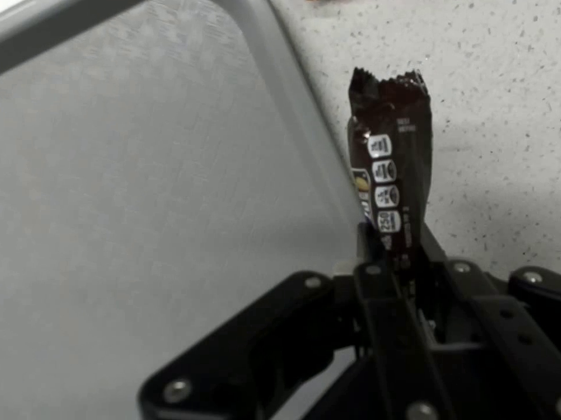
### If you measured from the camera, would the dark brown wrapped bar at (x=391, y=146) or the grey tray at (x=142, y=175) be closer?
the dark brown wrapped bar

### how far away is point (x=4, y=374) from the camera in this shot
0.298 meters

### Need to know if point (x=195, y=59) is further from the camera than point (x=63, y=311). Reply YES or NO.
NO

### Please report the distance between the lens and point (x=107, y=140).
0.251 meters

